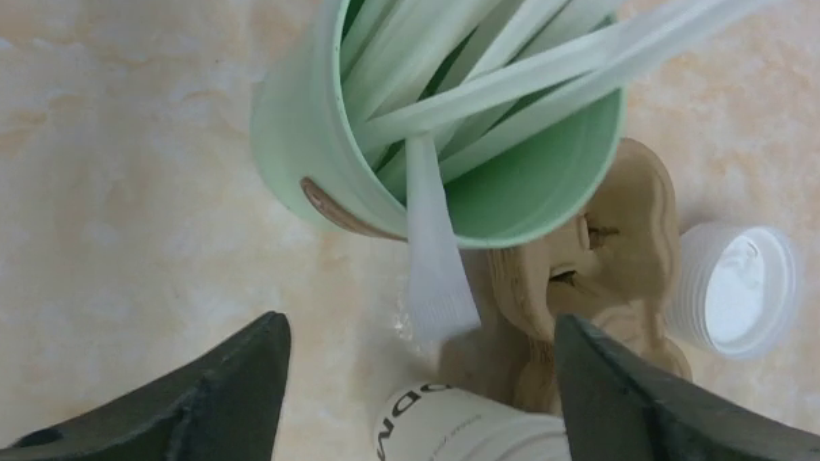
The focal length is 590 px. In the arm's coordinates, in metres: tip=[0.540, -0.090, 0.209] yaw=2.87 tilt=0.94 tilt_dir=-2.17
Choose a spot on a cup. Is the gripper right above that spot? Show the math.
Cup: pixel (517, 198)
Spot straight below the gripper: (285, 291)
Gap right in the picture ≈ 0.062 m
Gap up in the picture ≈ 0.040 m
Picture right, in the arm's axes = (cos(yaw), sin(yaw)) = (cos(2.87), sin(2.87)) = (-0.963, 0.268)
Picture up, in the arm's axes = (-sin(yaw), cos(yaw)) = (-0.268, -0.963)
Move = gap right × picture right + gap up × picture up = 0.062 × (-0.963, 0.268) + 0.040 × (-0.268, -0.963) = (-0.070, -0.022) m
New position = tip + move = (0.540, -0.090) + (-0.070, -0.022) = (0.470, -0.112) m
Distance to move = √((-0.070)² + (-0.022)²) = 0.073 m
Lined up (within 0.02 m)? 0.073 ≥ 0.02, so no
